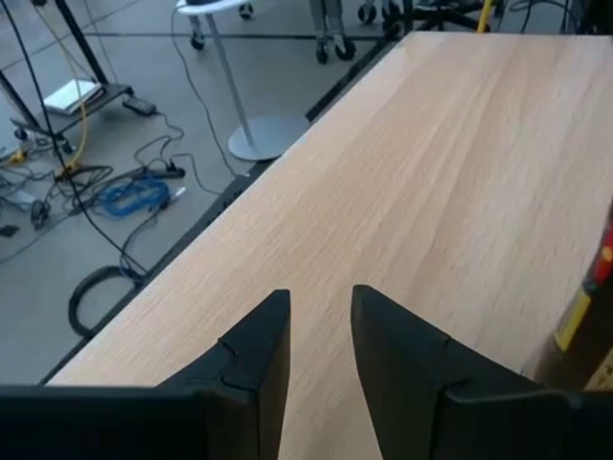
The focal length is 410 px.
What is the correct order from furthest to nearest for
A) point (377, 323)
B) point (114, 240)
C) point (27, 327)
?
point (114, 240)
point (27, 327)
point (377, 323)

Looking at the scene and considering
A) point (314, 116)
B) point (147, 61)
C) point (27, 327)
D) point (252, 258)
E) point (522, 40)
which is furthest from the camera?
point (147, 61)

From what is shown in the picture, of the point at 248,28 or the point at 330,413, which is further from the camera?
the point at 248,28

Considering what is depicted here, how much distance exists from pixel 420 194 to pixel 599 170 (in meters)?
0.069

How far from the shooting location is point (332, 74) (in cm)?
233.3

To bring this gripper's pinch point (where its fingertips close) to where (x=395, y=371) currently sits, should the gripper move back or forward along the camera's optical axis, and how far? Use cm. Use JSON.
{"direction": "back", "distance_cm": 3.4}

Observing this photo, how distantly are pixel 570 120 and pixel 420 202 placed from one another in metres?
0.085

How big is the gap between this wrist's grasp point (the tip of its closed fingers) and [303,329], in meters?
0.035

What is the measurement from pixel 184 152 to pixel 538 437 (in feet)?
7.042

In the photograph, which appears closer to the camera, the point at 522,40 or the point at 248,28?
the point at 522,40

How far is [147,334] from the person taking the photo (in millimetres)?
152

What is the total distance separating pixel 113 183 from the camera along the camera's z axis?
1.965m

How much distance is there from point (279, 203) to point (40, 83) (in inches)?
128.43

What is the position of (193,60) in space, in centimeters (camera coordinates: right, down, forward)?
(-80.3, -119.7, 289.6)

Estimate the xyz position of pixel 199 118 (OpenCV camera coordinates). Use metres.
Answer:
(-0.596, -0.621, 2.281)

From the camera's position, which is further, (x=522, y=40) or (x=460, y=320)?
(x=522, y=40)

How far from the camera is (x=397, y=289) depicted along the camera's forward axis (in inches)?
5.74

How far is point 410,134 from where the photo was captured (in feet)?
0.692

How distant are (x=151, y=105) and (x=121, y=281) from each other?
1.416 metres

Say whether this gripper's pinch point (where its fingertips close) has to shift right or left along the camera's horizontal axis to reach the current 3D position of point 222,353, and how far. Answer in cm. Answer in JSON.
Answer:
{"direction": "left", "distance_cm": 1.9}

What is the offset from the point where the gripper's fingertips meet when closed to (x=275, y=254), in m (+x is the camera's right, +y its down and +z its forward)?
(-0.018, -0.010, 0.059)

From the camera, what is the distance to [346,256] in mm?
161

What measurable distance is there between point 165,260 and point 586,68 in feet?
4.730

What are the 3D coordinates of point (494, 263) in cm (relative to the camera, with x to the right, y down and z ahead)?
(6.5, 1.2, 14.6)

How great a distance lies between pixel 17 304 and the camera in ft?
4.888

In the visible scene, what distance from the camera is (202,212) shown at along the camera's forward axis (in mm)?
1674

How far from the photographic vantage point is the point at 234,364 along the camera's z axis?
64 millimetres
